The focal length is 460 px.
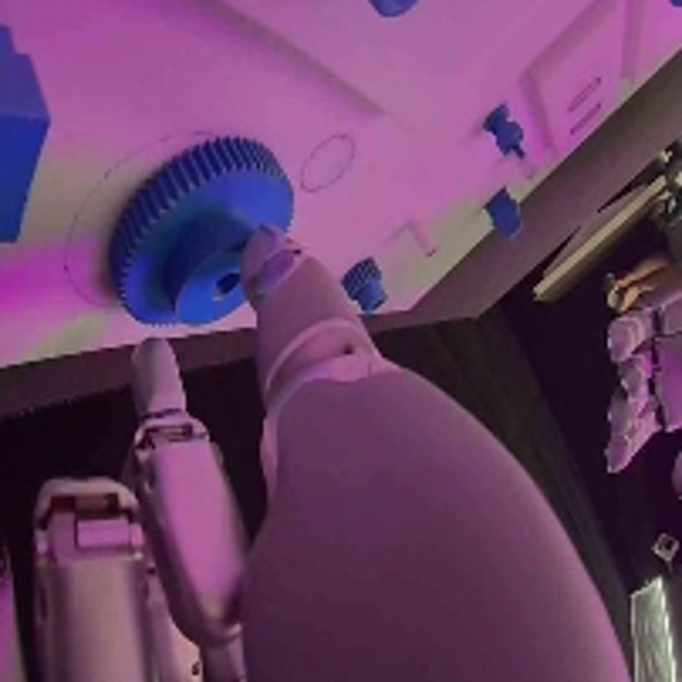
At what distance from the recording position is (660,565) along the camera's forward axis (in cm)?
218.2

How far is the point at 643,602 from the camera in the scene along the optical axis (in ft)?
6.927

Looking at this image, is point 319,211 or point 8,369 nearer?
point 8,369

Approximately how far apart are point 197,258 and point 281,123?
0.135 feet

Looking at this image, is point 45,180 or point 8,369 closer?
point 45,180

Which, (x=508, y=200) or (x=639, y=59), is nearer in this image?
(x=639, y=59)

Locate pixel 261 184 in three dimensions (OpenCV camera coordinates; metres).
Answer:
(-0.022, -0.037, 0.128)

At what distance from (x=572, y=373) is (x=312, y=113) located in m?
2.531

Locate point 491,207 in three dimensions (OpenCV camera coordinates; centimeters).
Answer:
(10.4, -7.5, 30.7)

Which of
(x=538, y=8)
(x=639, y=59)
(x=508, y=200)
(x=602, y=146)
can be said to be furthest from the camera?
(x=602, y=146)

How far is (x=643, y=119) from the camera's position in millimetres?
382

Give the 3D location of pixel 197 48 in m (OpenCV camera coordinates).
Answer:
(-0.030, -0.054, 0.093)

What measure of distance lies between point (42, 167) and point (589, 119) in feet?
0.996

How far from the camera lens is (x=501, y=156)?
256 millimetres

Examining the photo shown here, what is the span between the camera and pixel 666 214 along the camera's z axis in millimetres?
1449

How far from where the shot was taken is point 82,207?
103 millimetres

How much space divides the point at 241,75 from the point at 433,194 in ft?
0.504

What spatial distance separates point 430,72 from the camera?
0.135 m

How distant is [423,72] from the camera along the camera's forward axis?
13.3cm

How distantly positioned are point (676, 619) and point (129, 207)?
271.9 centimetres

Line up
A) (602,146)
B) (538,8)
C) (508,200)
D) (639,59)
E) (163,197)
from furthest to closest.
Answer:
(602,146)
(508,200)
(639,59)
(538,8)
(163,197)

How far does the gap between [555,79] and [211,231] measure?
6.78 inches

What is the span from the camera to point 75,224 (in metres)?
0.106
